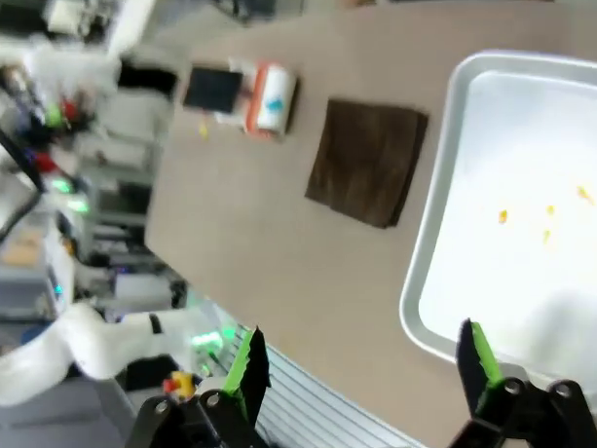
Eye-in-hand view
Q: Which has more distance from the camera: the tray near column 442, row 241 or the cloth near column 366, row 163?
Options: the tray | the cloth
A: the cloth
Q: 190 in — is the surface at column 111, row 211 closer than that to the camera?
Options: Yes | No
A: Yes
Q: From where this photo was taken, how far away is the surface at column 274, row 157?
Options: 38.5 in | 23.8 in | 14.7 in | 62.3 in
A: 23.8 in
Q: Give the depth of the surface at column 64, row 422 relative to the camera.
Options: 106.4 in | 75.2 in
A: 106.4 in
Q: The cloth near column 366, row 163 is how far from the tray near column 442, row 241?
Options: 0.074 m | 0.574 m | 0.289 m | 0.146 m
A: 0.146 m
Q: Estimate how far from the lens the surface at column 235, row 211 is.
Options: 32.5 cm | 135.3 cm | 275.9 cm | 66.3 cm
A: 66.3 cm
